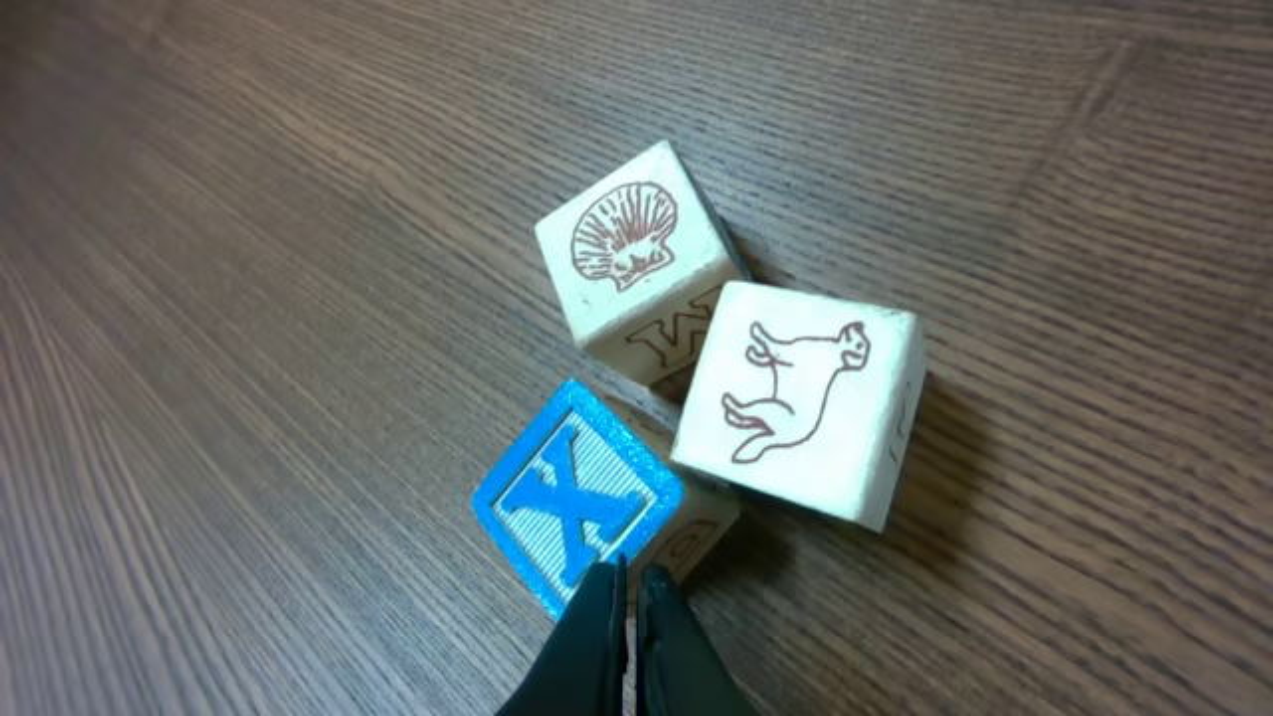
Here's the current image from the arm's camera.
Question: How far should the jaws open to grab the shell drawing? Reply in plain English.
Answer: 20 millimetres or so.

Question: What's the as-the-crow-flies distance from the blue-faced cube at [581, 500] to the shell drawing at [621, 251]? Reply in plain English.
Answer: I'd say 43 millimetres.

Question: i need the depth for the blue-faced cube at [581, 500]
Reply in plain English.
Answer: Maybe 102 millimetres.

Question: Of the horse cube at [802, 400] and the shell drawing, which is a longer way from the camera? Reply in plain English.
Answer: The shell drawing, by depth.

